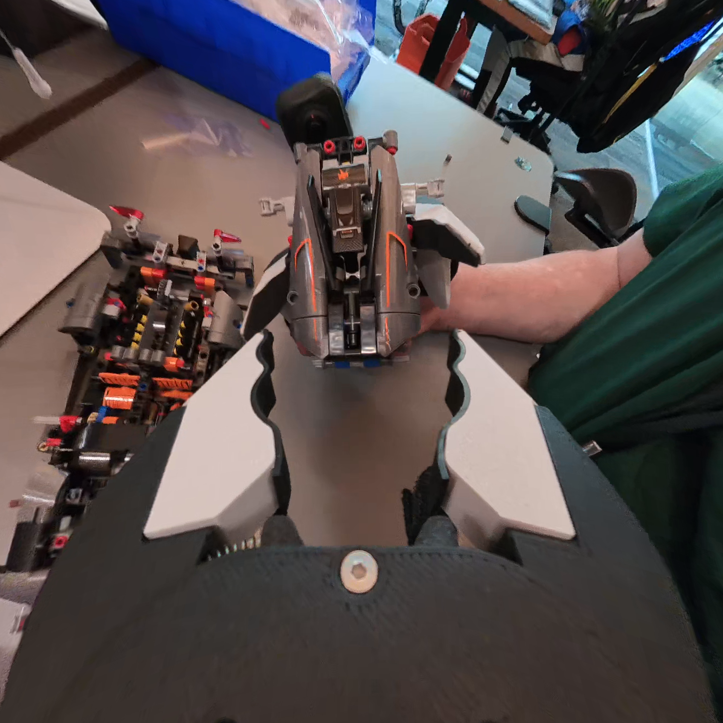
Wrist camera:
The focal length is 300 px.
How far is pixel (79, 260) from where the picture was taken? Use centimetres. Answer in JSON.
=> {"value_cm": 26.6}
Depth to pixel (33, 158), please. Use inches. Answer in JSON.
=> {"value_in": 11.5}
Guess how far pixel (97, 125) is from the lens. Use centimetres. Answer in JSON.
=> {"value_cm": 32.7}
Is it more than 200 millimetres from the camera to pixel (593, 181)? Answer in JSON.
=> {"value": true}
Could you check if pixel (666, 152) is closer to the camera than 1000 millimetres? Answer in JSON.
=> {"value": false}
